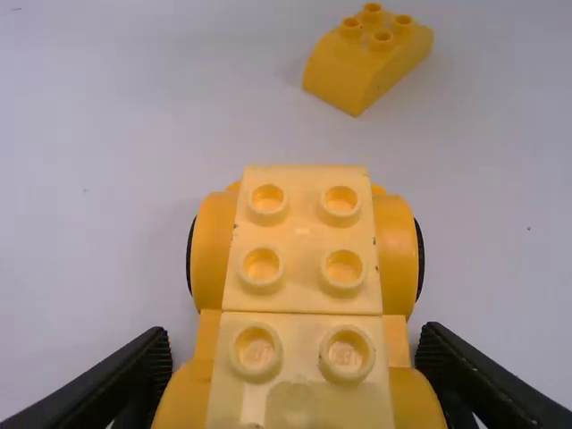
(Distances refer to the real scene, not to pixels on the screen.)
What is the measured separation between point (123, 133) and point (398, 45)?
12.3cm

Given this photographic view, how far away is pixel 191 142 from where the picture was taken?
0.147m

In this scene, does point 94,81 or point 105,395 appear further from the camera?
point 94,81

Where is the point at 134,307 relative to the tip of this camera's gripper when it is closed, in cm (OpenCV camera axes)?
(-5.0, -0.6, 1.4)

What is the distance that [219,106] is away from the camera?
0.158 m

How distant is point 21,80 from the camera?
17.1 centimetres

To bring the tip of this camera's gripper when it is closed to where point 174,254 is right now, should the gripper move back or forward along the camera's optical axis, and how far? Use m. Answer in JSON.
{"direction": "forward", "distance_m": 0.024}

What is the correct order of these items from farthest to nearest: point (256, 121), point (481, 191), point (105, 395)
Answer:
1. point (256, 121)
2. point (481, 191)
3. point (105, 395)

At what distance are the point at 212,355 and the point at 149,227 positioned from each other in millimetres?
65

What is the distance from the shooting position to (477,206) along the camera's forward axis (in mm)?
127

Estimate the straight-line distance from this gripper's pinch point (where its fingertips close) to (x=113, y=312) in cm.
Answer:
5.9

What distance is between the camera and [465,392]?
0.231 ft

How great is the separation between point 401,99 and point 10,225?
0.545 feet

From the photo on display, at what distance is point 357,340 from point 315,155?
0.092 meters

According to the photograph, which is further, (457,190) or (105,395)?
(457,190)

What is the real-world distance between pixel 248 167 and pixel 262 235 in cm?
2.0

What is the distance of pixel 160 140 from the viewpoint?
14.7 cm

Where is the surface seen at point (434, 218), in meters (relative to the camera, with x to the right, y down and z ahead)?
(0.051, 0.000, 0.125)

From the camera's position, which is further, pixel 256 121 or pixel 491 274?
pixel 256 121

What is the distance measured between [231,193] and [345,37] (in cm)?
9.9

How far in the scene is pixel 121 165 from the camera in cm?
14.0

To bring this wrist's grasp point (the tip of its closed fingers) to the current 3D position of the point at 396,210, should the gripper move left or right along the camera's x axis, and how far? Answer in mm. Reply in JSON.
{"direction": "right", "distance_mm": 24}

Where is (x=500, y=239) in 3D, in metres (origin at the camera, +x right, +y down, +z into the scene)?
(0.071, 0.007, 0.120)

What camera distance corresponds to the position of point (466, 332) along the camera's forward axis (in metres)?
0.103

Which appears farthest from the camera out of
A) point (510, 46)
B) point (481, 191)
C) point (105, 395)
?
point (510, 46)

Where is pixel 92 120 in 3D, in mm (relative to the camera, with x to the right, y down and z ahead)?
(-90, -44, 155)

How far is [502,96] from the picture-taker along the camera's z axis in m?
0.159
